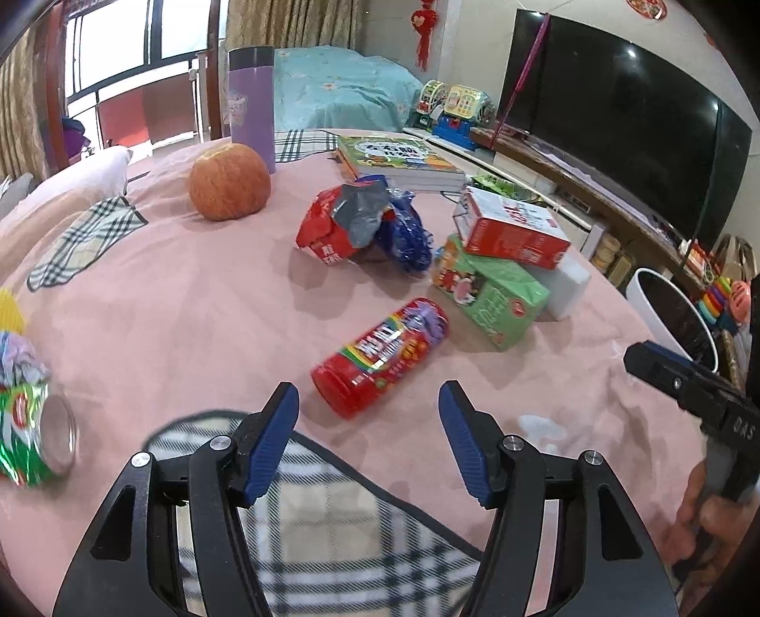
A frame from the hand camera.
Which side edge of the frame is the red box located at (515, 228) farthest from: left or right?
Left.
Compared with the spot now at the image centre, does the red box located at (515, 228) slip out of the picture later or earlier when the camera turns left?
Earlier.
